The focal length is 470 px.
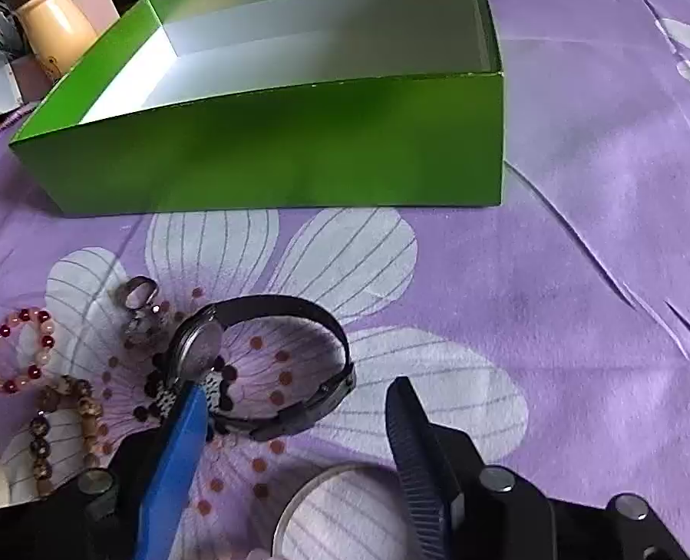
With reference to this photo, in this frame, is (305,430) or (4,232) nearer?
(305,430)

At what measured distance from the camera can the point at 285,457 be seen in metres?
0.170

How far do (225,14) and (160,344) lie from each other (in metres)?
0.291

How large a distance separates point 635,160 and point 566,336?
118mm

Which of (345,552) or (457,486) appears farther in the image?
(345,552)

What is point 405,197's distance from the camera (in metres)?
0.221

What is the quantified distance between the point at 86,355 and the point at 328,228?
141mm

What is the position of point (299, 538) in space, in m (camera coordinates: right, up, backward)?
(-0.014, -0.093, -0.151)

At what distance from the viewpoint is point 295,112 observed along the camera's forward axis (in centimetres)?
18.6

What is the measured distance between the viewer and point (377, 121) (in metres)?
0.185

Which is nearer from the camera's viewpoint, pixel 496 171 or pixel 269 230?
pixel 496 171

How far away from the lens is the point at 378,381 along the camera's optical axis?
181mm

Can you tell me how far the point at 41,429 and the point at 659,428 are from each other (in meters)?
0.271

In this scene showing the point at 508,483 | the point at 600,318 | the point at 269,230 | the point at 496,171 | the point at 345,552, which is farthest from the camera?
the point at 269,230

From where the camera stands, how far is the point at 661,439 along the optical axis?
14.1 cm

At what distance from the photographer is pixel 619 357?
16.3cm

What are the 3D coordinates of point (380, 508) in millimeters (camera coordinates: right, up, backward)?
(14, -80, -152)

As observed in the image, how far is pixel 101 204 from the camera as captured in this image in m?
0.264

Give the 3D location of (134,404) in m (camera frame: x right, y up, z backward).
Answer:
(-0.094, -0.057, -0.194)

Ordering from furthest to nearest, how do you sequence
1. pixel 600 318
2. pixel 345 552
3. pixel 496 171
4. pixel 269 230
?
pixel 269 230 → pixel 496 171 → pixel 600 318 → pixel 345 552

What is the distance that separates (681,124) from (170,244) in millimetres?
313

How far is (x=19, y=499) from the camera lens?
17.3 centimetres

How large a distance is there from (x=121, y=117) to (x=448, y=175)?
0.511ft
